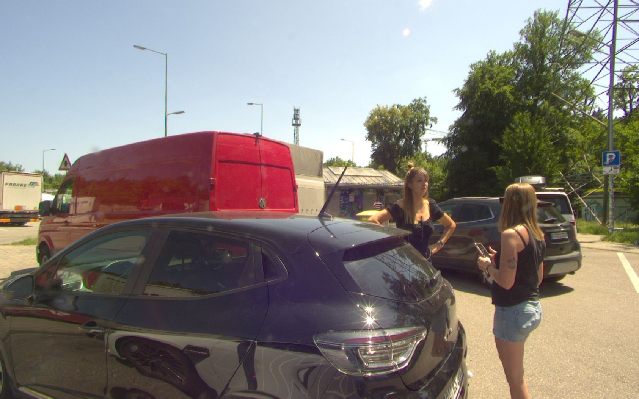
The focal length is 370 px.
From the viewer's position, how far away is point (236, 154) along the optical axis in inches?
206

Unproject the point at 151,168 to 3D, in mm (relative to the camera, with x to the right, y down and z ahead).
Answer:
(-2591, -466, 5789)

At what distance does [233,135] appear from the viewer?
5.24 m

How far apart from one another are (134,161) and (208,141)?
6.14ft

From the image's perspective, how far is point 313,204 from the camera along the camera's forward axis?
9.19 metres

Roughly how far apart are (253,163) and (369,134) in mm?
60991

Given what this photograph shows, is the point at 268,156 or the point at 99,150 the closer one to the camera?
the point at 268,156

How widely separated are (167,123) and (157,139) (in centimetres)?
2370

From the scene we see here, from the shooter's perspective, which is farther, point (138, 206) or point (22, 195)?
point (22, 195)

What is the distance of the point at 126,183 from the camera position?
20.4ft

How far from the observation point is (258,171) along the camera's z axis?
5.54 metres

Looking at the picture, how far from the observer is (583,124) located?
51.9 m

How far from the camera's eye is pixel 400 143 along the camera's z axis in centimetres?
6574

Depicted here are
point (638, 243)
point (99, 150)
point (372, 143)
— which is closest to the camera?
point (99, 150)

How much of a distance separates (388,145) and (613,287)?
2335 inches

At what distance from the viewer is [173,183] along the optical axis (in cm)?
535

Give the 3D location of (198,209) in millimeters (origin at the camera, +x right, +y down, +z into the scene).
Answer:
(-1605, 134, 4968)

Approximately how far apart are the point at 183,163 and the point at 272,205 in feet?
4.65

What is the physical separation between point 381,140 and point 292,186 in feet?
192

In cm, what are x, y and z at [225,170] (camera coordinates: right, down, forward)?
(-128, -38, 511)

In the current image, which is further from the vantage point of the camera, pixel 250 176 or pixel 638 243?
pixel 638 243

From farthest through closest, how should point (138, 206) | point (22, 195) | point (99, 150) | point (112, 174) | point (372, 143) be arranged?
point (372, 143) > point (22, 195) > point (99, 150) > point (112, 174) > point (138, 206)

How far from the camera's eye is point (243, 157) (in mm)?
5332
